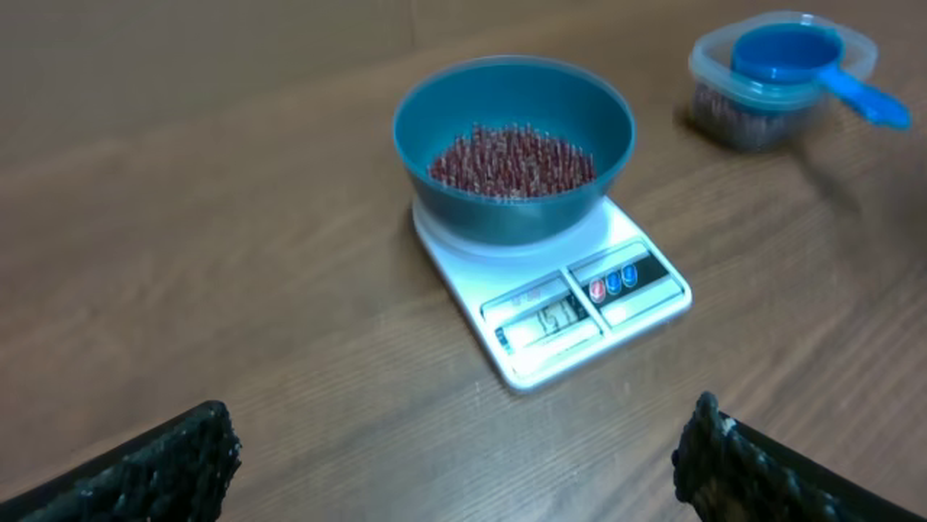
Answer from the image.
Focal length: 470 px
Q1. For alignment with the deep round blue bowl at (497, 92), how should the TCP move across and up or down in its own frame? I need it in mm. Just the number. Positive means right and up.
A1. +27, +27

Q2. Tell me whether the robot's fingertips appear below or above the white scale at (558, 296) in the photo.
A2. below

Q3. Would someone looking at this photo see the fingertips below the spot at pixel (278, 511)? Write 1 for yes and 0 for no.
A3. 0

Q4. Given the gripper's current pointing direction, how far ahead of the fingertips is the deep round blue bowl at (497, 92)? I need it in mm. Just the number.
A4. 345

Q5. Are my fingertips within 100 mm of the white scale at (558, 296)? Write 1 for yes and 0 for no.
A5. 0

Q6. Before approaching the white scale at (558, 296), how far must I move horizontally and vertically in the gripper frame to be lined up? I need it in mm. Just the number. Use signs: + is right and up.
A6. +66, -96

